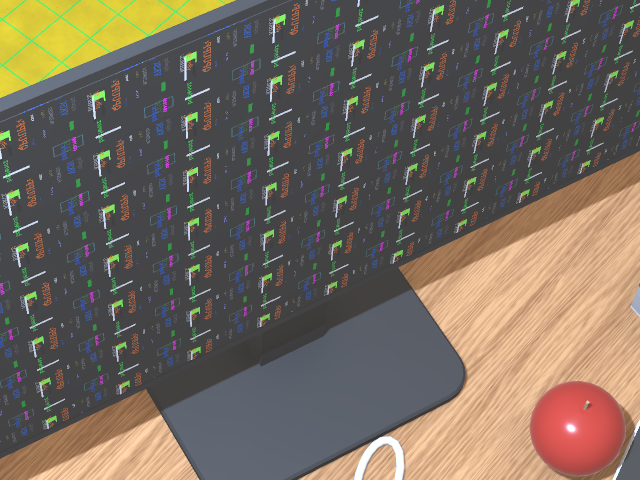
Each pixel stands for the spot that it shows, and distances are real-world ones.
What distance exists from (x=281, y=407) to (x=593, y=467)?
233 mm

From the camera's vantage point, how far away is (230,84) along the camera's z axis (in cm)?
102.2

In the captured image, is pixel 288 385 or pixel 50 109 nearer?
pixel 50 109

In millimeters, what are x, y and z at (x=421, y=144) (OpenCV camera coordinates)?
(67, -63, 1199)

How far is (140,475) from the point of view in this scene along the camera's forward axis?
4.341 ft

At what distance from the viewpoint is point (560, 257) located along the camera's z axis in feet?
4.727

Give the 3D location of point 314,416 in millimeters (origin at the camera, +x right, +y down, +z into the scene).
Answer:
(-4, 131, 1344)

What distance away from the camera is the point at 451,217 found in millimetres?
1311

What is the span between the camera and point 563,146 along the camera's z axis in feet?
4.322

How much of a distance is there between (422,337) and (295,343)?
9.9 centimetres

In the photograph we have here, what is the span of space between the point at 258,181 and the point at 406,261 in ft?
0.775

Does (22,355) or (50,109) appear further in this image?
(22,355)

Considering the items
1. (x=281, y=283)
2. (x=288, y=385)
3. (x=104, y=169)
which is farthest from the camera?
(x=288, y=385)

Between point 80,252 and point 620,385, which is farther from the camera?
point 620,385

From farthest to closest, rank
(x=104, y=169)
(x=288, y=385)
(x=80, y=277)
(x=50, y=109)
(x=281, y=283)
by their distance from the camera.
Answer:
(x=288, y=385) → (x=281, y=283) → (x=80, y=277) → (x=104, y=169) → (x=50, y=109)

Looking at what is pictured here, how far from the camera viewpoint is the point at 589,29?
3.929 ft

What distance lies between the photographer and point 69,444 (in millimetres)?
1333

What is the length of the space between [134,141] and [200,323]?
24.5 cm

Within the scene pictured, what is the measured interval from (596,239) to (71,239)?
0.535 meters

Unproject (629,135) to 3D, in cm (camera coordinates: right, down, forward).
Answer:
(23.3, -7.9, 136.3)

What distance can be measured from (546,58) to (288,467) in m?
0.356

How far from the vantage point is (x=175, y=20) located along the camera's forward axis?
2.392 meters

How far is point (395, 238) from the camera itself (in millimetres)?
1290
